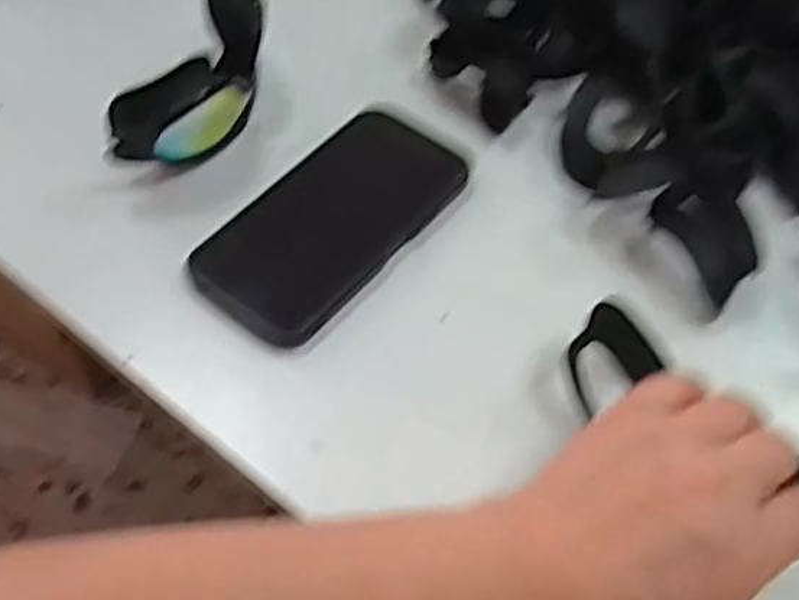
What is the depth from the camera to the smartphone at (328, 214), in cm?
45.4
